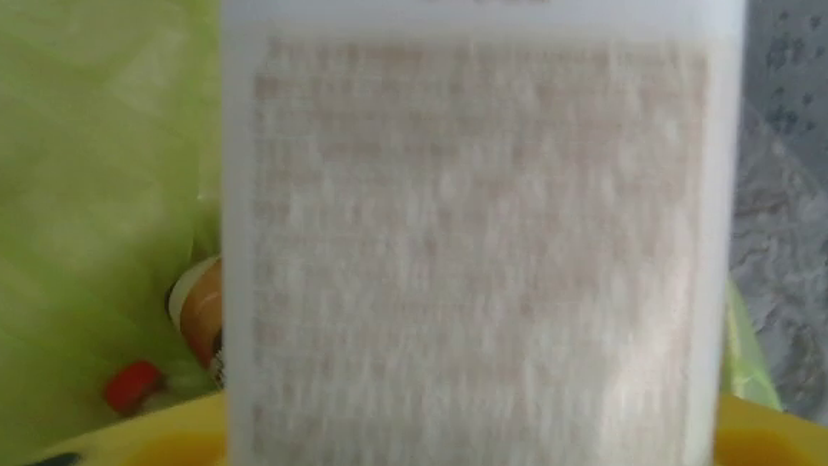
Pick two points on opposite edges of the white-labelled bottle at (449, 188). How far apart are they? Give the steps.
Actual size ~ 5.0 cm
Endpoints: (223, 188), (732, 188)
Size in the image = 732 - 223 = 509 px
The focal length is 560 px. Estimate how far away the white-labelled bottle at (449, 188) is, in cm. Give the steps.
Distance = focal length * actual size / size in the image = 560 * 5.0 / 509 = 5.5 cm
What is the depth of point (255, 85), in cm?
5.2
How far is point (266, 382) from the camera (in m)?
0.053
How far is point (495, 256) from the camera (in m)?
0.053
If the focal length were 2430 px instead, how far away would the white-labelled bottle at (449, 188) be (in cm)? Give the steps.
Distance = focal length * actual size / size in the image = 2430 * 5.0 / 509 = 23.9 cm
